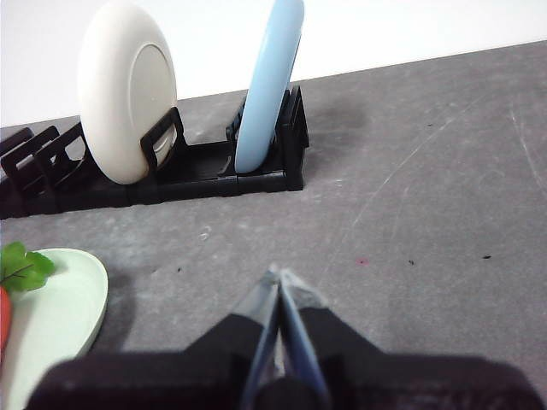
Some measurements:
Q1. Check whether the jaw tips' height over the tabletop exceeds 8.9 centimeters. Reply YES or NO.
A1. YES

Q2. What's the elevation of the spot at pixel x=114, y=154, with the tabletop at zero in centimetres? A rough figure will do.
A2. 8 centimeters

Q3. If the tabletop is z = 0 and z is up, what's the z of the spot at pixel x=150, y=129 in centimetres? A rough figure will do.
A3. 8 centimeters

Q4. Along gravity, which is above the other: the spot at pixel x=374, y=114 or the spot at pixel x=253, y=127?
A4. the spot at pixel x=253, y=127

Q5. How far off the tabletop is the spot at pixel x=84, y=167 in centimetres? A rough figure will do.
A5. 3 centimeters

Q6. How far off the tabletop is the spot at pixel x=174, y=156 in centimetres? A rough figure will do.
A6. 2 centimeters

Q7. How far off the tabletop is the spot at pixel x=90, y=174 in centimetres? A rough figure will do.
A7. 2 centimeters

